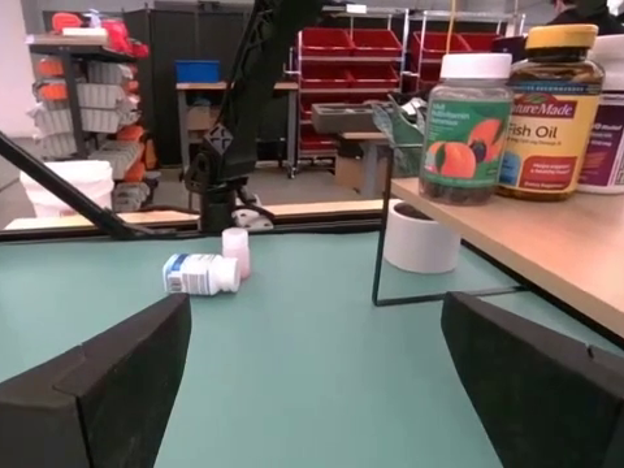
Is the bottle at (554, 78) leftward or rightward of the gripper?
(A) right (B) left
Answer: (A)
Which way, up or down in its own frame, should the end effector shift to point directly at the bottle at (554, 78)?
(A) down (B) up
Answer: (B)
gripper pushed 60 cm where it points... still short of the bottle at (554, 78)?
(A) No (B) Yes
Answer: (A)
